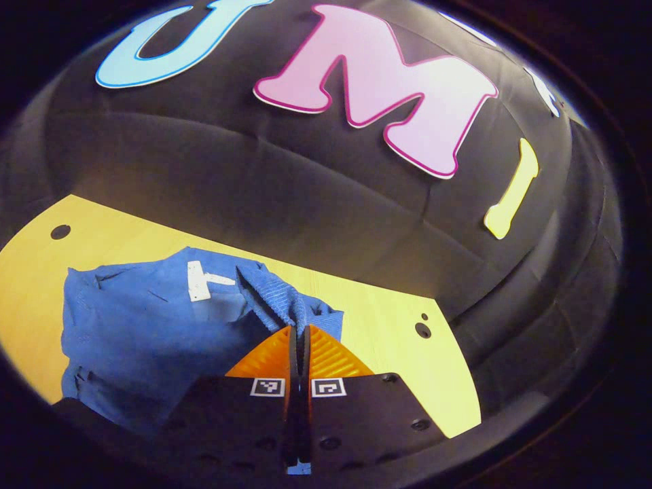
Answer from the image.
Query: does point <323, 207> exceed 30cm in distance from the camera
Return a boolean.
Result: True
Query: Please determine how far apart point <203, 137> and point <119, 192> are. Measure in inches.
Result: 9.7in.
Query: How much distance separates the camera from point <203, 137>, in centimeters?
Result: 25.2cm.
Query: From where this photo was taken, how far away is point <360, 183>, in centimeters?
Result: 32.6cm.
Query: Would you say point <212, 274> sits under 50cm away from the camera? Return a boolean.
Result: True
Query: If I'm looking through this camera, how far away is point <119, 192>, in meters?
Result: 0.278m.
